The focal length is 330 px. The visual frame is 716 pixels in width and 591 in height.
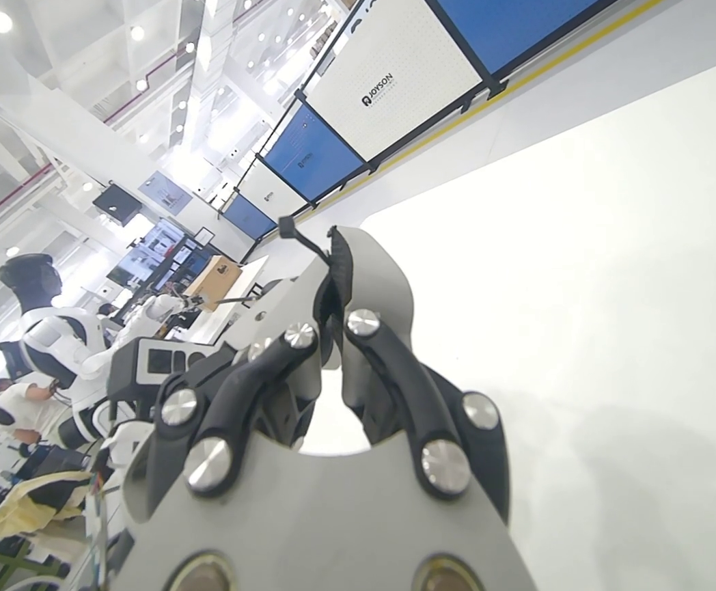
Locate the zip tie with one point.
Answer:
[298, 240]

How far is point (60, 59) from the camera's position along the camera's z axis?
3.784 m

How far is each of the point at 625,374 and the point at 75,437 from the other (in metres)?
2.007

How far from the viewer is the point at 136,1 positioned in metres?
3.947

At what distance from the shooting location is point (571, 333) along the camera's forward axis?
24.3 centimetres

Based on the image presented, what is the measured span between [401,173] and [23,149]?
6267 millimetres

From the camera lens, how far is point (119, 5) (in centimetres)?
386.9

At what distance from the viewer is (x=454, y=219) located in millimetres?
433

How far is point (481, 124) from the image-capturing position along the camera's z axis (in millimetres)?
1912

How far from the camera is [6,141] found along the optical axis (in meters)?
4.060

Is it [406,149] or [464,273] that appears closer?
[464,273]

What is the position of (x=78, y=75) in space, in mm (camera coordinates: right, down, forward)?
(-4510, -3549, 4184)

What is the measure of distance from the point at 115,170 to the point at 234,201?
1.957m

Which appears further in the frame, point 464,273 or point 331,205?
point 331,205

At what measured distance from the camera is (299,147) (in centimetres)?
334.0

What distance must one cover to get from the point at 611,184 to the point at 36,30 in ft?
21.237

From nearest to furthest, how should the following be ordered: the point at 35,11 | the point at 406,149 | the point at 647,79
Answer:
the point at 647,79 → the point at 406,149 → the point at 35,11

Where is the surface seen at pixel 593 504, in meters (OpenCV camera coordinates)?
(0.126, 0.109, 0.190)
